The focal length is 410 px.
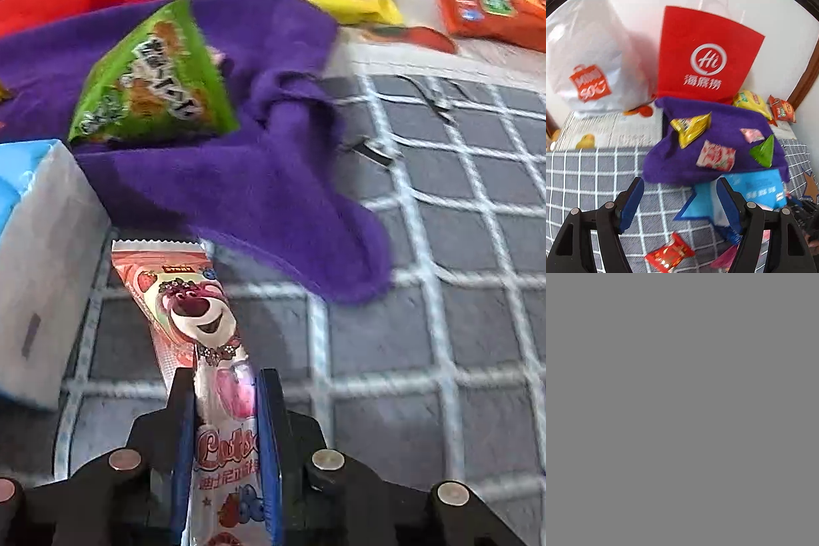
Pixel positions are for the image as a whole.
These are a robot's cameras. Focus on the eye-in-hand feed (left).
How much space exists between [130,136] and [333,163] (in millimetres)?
92

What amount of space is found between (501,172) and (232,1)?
0.221m

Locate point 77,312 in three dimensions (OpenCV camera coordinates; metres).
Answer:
(-0.073, 0.015, 0.141)

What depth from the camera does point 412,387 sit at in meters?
0.125

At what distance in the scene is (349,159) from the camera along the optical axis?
0.187 m

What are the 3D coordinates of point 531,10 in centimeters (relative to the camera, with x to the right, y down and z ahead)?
(25.0, -24.1, 26.7)

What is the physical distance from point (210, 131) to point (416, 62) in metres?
0.169

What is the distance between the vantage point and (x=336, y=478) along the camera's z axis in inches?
2.89

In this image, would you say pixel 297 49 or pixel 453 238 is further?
pixel 297 49

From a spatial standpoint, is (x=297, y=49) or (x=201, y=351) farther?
(x=297, y=49)

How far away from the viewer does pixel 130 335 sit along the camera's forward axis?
0.467 feet

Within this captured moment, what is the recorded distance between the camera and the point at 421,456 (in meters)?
0.112

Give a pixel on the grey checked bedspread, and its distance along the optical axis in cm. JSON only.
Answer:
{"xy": [452, 223], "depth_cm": 16.2}

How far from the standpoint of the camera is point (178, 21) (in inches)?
6.49

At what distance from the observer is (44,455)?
115 millimetres

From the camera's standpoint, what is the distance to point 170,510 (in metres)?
0.068

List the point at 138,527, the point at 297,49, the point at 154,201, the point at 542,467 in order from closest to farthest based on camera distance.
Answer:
the point at 138,527, the point at 542,467, the point at 154,201, the point at 297,49

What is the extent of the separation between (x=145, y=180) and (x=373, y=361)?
0.104m

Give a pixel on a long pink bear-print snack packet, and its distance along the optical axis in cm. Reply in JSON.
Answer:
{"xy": [202, 313], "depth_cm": 11.9}

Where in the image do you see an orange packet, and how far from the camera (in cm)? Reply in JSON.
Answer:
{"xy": [518, 7], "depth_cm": 26.8}
